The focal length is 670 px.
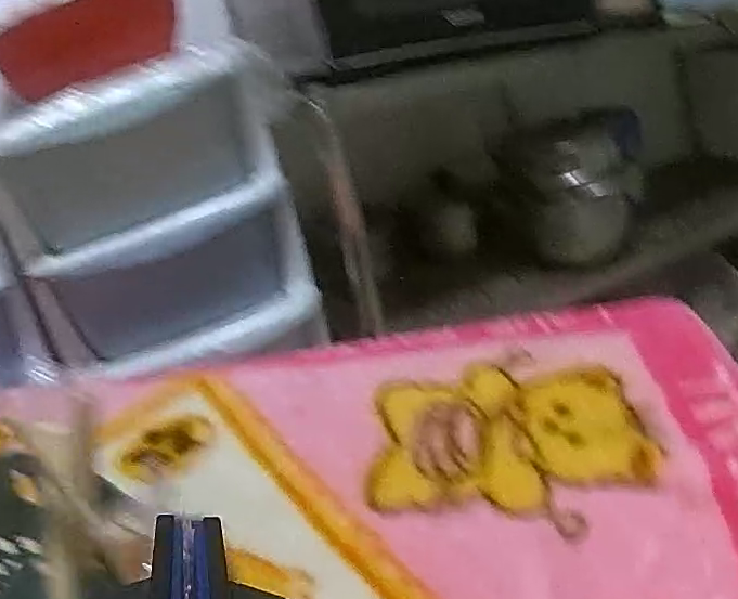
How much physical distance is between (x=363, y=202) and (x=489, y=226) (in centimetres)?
23.4

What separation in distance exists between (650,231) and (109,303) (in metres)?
0.92

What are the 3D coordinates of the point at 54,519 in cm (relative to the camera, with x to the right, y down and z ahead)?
(-12.6, 9.0, 23.9)

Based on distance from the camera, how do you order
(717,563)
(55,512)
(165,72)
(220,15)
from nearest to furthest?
(55,512)
(717,563)
(165,72)
(220,15)

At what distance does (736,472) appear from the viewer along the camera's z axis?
0.37 metres

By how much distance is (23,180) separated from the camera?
0.70 metres

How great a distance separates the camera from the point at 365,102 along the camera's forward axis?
784 mm

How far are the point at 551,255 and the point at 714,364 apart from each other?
1.892 feet

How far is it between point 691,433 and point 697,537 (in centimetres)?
9.9

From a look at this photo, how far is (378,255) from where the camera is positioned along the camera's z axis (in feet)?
3.63

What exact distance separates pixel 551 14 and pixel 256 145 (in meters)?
0.43

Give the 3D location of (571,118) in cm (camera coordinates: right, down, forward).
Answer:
(38.2, -32.8, 115.1)

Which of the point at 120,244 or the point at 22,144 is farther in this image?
the point at 120,244

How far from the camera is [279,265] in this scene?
2.882 ft

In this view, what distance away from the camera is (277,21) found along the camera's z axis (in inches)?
34.51

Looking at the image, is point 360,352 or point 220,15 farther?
point 220,15

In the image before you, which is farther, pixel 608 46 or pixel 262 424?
pixel 608 46

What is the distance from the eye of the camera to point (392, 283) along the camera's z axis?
1.11 metres

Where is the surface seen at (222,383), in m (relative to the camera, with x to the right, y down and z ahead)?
(-0.139, 0.080, 0.620)

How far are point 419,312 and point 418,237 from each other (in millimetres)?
197

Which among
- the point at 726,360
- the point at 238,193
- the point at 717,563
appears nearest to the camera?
the point at 717,563

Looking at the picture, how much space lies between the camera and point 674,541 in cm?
34.1

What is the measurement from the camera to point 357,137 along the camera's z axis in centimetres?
121.3
